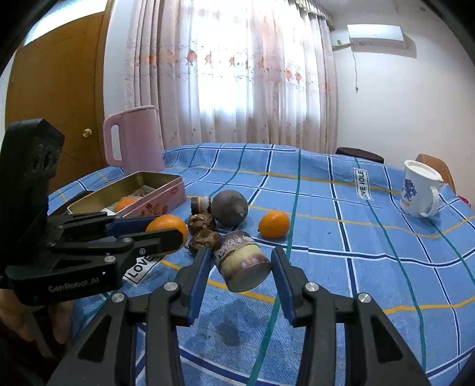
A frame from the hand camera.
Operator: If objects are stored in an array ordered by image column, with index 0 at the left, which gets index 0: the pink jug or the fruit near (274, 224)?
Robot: The pink jug
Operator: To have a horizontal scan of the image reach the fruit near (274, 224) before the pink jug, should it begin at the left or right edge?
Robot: Right
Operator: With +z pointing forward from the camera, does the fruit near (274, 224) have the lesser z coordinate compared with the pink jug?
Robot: Yes
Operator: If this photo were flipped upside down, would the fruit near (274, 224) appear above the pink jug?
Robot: Yes
